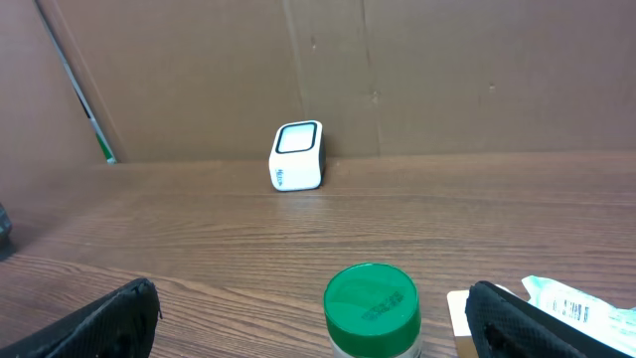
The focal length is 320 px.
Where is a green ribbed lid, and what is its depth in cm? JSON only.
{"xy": [372, 301], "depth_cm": 21.7}
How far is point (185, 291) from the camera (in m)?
0.385
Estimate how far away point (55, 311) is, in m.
0.396
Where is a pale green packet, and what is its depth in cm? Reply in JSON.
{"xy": [606, 322], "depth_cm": 20.6}
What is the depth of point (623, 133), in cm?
47.8
